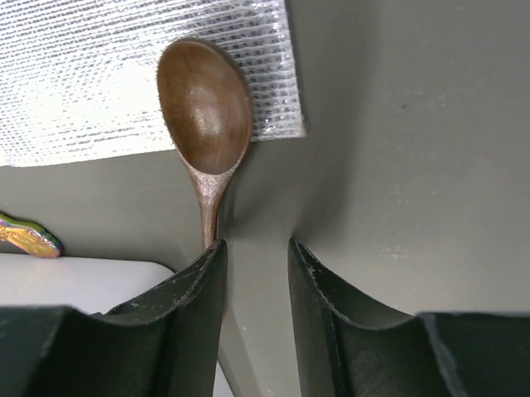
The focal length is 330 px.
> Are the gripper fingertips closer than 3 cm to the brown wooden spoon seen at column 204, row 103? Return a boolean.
False
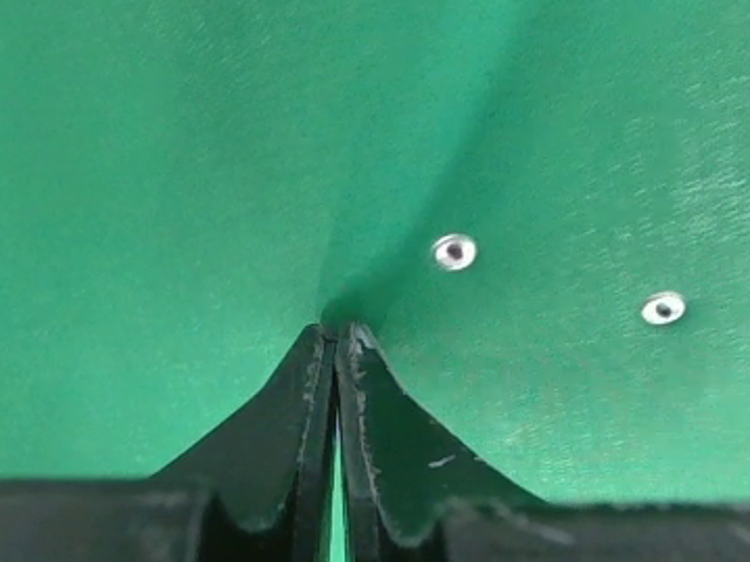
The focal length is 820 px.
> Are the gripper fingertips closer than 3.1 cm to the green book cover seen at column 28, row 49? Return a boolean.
False
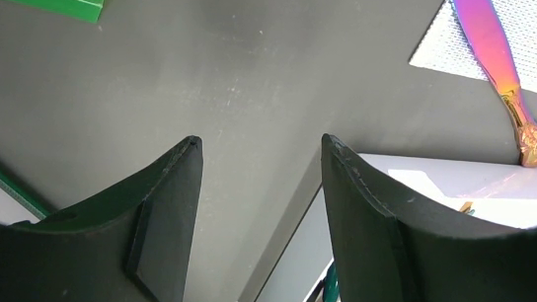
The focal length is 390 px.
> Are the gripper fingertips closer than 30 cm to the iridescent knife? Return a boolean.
True
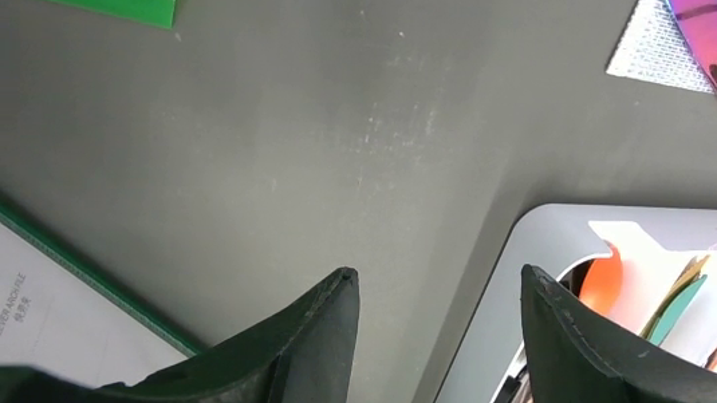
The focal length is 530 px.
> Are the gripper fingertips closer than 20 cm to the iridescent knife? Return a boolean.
True
